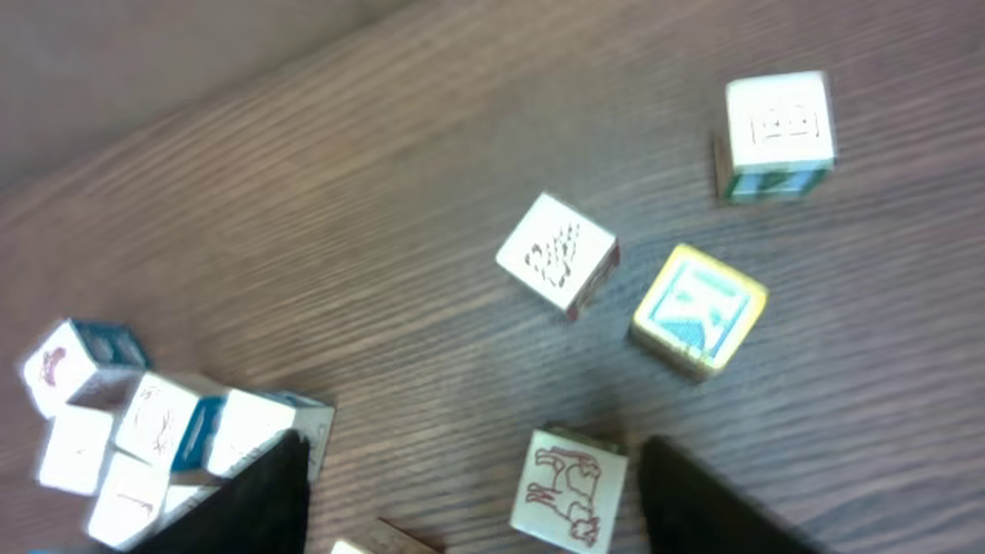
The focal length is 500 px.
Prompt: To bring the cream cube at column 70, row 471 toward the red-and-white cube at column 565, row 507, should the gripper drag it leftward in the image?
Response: no

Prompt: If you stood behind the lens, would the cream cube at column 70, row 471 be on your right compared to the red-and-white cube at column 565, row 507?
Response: no

